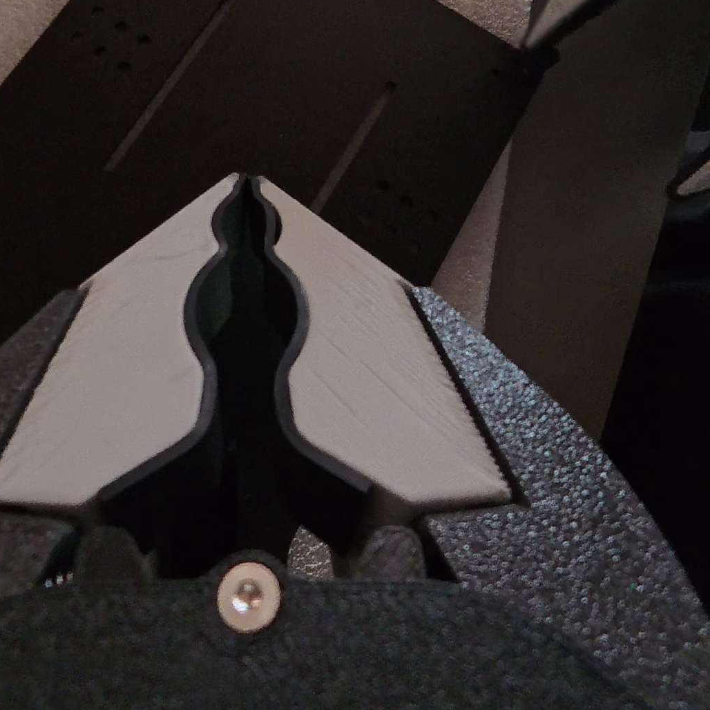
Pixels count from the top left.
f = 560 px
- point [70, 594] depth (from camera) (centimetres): 5
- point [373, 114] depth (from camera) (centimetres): 16
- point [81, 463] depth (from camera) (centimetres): 7
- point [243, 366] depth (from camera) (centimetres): 15
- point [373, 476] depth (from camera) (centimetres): 7
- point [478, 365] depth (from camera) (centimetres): 9
